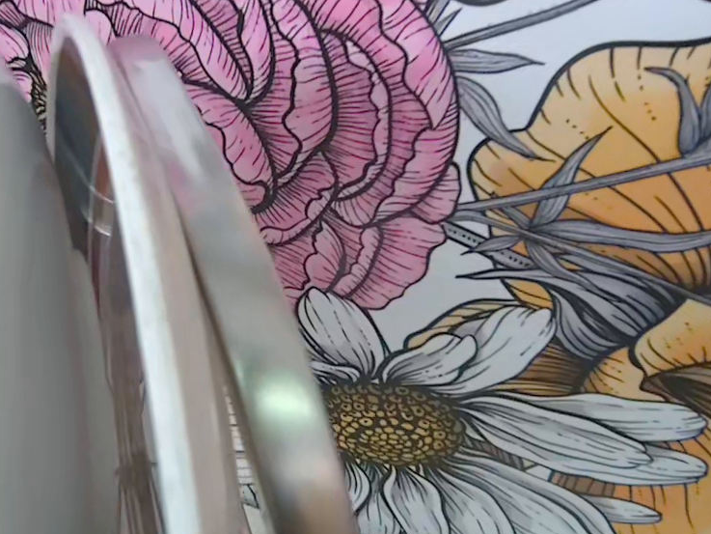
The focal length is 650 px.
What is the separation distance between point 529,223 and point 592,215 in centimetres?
2.5

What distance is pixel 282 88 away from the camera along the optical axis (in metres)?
0.295

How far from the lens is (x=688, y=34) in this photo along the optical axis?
253 millimetres

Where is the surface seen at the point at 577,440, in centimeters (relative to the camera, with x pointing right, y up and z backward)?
(11.7, -9.0, -39.2)

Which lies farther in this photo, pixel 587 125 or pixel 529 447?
pixel 529 447

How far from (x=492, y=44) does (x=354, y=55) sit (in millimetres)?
55

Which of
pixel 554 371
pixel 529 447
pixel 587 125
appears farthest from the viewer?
pixel 529 447

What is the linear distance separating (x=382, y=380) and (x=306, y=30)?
0.666ft

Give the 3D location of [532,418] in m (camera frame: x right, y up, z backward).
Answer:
(0.093, -0.079, -0.388)

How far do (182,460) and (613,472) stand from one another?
37.3 cm

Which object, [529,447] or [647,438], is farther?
[529,447]

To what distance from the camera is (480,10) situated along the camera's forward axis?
0.851ft

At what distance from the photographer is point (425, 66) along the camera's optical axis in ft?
0.908

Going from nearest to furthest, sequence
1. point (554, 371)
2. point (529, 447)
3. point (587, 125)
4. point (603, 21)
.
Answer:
point (603, 21), point (587, 125), point (554, 371), point (529, 447)

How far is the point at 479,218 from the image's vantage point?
0.316 m

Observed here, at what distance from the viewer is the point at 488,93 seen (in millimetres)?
279

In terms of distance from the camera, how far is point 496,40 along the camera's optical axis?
26.5cm

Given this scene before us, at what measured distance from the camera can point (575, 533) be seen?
1.459 feet

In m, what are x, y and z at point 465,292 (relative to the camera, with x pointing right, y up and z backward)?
(0.051, -0.012, -0.344)

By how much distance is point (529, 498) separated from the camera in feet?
1.421

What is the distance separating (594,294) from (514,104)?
0.099m

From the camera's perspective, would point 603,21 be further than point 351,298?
No

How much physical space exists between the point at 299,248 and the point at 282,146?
0.059m
